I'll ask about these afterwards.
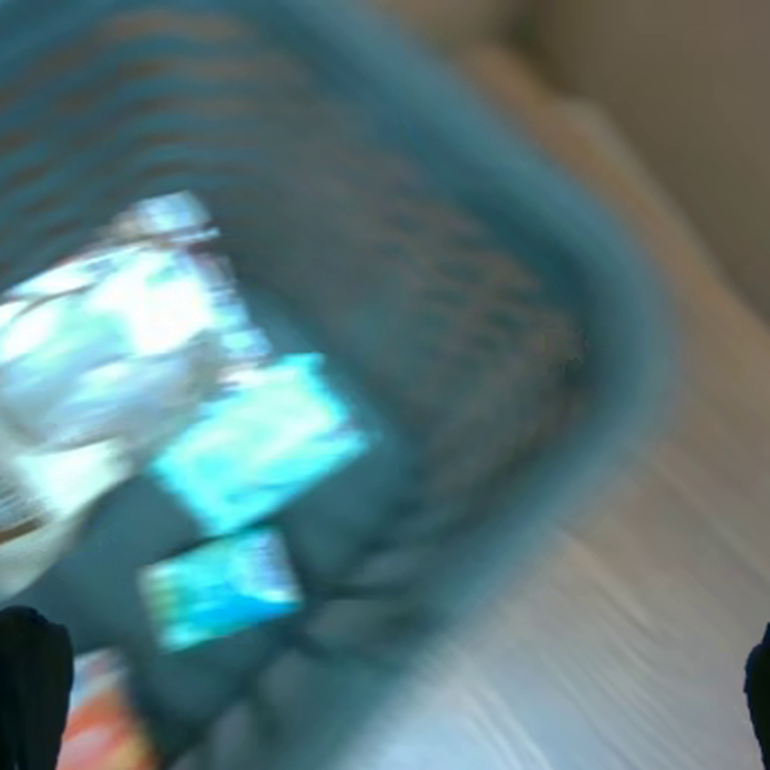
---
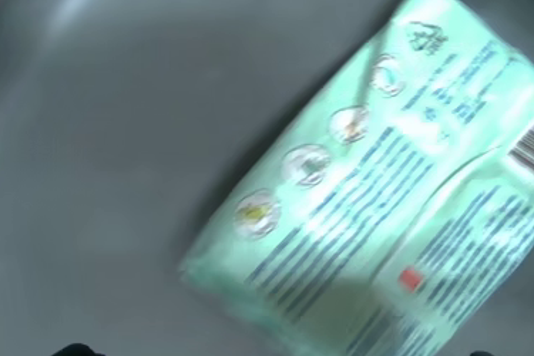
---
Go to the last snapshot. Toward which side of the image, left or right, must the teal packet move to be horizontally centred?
left
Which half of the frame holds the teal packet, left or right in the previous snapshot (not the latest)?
left
